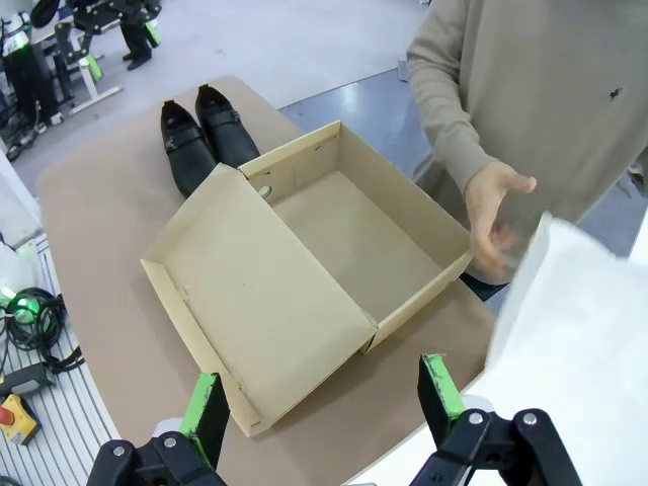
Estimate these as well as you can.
the spot at pixel <101, 117> z distance from camera	2.20 m.
depth reading for the spot at pixel <183, 83>	2.42 m.
distance from camera to the spot at pixel <353, 437>	0.46 m.
which nearer the spot at pixel <309, 19> or the spot at pixel <525, 45>	The spot at pixel <525, 45>.
proximity winner the spot at pixel <416, 138> vs the spot at pixel <420, 333>	The spot at pixel <420, 333>.
